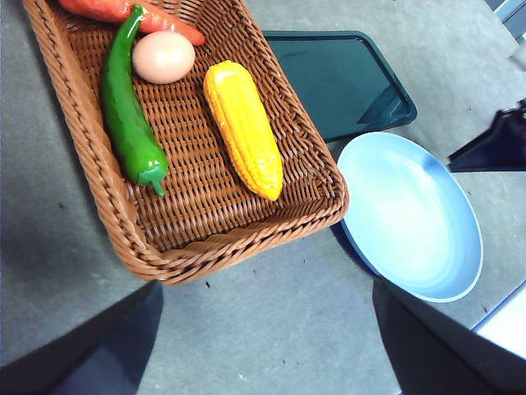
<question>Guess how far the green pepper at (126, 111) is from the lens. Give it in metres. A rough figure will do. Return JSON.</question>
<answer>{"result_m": 0.29}</answer>
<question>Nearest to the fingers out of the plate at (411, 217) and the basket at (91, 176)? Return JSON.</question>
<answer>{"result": "basket"}</answer>
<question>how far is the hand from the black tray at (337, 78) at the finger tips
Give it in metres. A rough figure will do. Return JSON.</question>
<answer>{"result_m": 0.43}</answer>
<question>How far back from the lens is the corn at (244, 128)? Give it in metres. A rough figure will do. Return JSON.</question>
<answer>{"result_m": 0.32}</answer>
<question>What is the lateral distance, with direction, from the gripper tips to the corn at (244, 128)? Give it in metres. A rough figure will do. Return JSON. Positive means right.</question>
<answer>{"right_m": -0.02}</answer>
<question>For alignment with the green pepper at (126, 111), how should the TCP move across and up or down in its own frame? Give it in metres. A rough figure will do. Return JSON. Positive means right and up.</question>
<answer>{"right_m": -0.11, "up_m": 0.03}</answer>
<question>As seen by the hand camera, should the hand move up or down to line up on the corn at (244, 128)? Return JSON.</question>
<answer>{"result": "up"}</answer>
